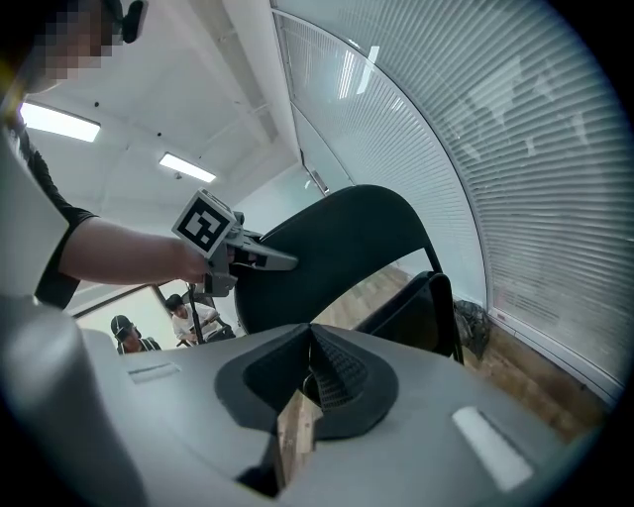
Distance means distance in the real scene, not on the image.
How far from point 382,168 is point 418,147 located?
0.38 metres

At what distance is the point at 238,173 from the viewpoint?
11.742 feet

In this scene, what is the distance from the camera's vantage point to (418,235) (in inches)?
11.69

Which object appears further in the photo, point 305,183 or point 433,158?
point 305,183

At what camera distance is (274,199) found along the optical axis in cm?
375.0

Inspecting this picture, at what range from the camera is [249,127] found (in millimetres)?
2592

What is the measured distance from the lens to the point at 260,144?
3.37 meters

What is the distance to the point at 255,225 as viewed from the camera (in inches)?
148.98

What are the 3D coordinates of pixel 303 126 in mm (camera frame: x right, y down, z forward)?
(-173, -1725, 1696)

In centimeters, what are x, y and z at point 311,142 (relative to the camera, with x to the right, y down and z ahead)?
(-6.7, -155.6, 184.2)

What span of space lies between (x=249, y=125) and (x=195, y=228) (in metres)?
3.86

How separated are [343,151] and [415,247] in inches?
52.43

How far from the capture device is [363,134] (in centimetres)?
83.4

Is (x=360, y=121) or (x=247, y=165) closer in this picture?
(x=360, y=121)

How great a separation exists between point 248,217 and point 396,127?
3894 millimetres

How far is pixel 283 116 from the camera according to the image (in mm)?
1992

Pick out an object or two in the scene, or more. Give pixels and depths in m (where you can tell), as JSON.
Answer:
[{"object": "seat", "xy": [417, 311]}, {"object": "backrest", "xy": [337, 248], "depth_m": 0.276}]

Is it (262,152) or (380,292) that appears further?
(262,152)
